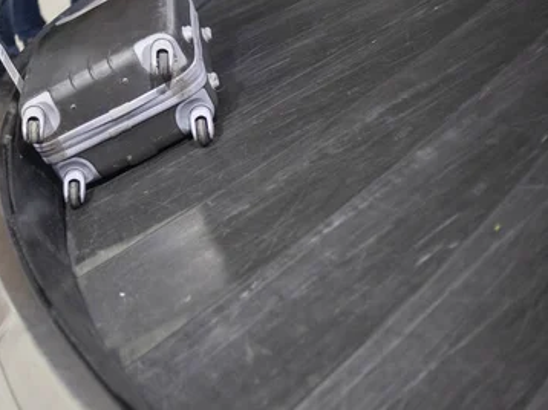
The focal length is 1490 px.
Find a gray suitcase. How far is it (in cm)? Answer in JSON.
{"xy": [117, 83], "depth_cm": 289.8}
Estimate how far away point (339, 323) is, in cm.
241.9
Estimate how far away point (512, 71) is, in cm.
298.3
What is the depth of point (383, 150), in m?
2.799
